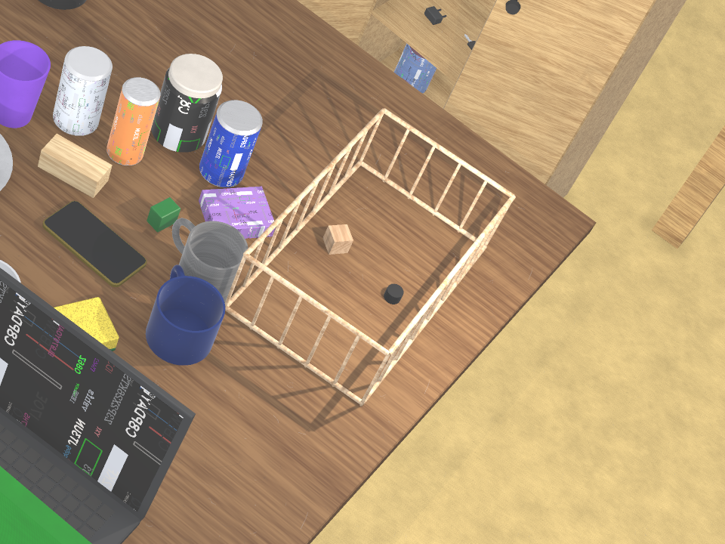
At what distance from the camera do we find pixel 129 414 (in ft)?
5.915

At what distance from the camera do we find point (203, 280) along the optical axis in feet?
6.714

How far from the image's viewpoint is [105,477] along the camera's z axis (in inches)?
73.75

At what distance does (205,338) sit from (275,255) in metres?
0.230

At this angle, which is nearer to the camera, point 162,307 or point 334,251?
point 162,307

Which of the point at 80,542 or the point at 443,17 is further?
the point at 443,17

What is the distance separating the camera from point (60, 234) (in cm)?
210.8

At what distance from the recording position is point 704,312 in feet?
10.867

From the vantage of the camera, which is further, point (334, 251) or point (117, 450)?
point (334, 251)

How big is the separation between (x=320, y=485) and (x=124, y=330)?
1.084ft

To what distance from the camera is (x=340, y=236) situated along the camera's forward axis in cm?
222.7

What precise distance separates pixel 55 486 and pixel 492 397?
1.287m

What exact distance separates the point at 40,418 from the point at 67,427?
0.040 meters

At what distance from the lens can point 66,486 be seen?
1875 millimetres

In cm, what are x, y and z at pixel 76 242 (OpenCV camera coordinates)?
(-38.6, -3.9, 210.8)

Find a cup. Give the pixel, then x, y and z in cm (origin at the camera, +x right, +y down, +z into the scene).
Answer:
[20,81], at (-46.5, -25.9, 212.1)

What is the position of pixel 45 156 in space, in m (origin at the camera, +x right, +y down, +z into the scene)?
(-0.438, -0.160, 2.156)

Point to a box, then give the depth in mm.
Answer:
[238, 209], 2205 mm

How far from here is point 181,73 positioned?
2186 mm
